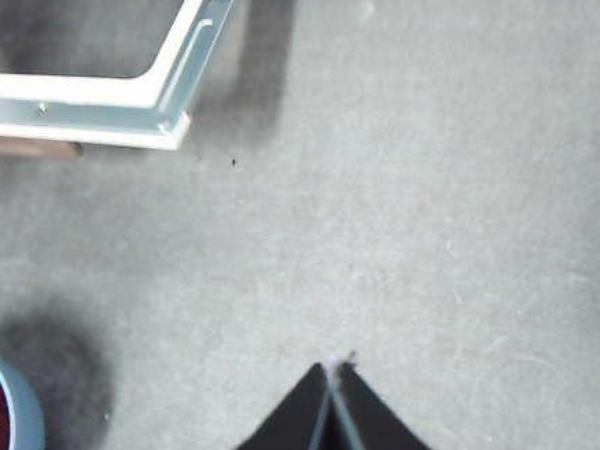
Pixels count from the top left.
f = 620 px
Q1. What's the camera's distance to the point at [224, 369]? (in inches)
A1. 14.1 in

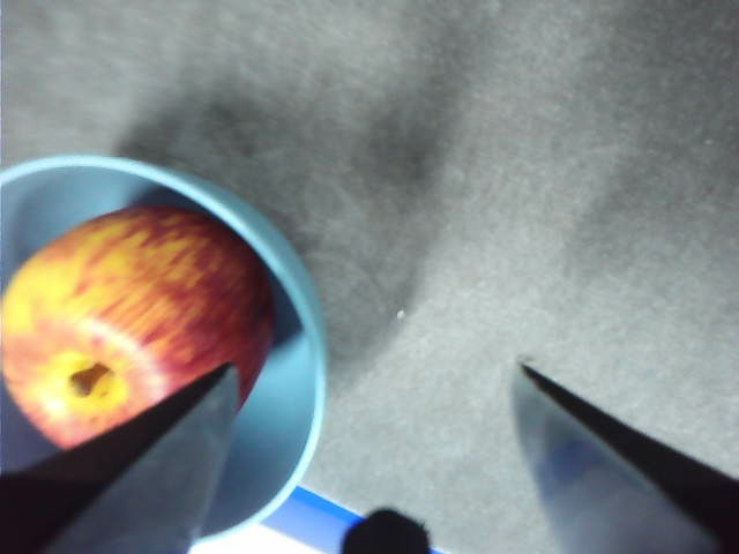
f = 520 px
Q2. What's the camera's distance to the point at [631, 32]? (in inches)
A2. 6.2 in

